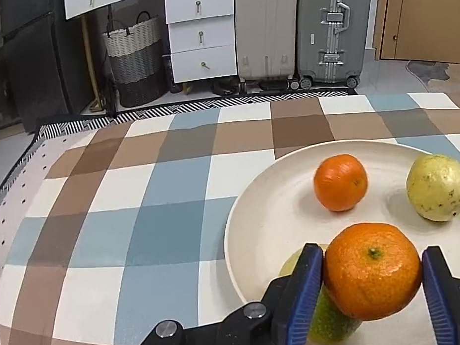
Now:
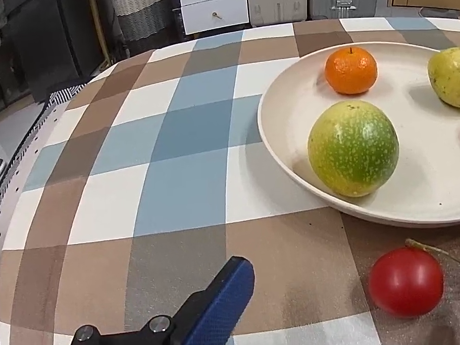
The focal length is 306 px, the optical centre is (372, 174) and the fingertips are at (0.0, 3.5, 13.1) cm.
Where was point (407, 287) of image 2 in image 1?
out of view
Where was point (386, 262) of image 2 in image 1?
out of view
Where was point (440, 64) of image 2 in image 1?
[417, 178]
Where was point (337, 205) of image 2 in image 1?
out of view
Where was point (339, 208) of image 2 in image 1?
out of view
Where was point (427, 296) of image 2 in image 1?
out of view
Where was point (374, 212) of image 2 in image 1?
out of view
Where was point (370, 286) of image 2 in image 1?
out of view
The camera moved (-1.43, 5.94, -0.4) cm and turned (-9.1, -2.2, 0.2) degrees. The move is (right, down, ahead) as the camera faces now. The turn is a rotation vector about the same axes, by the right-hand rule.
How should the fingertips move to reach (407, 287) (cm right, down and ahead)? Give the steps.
Same point in image 1: out of view, so can't triangulate
Depth ≈ 13.1 cm
Right of the camera ≈ 1.6 cm
Down from the camera ≈ 5.1 cm
From the fingertips = (right, down, depth) − fingertips = (1.6, 5.1, 13.1) − (0.0, 3.5, 13.1) = (1.6, 1.6, 0.0) cm
Is that point where the fingertips would close? maybe
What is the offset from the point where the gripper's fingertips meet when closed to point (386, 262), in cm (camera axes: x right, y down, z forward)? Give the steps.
Same point in image 1: out of view, so can't triangulate
Depth ≈ 13.9 cm
Right of the camera = (x − centre x) × depth / focal length = (386 − 372) × 13.9 / 306 = 0.6 cm
Down from the camera = (y − centre y) × depth / focal length = (262 − 174) × 13.9 / 306 = 4.0 cm
From the fingertips = (right, down, depth) − fingertips = (0.6, 4.0, 13.9) − (0.0, 3.5, 13.1) = (0.6, 0.5, 0.8) cm
Is that point where the fingertips would close? maybe
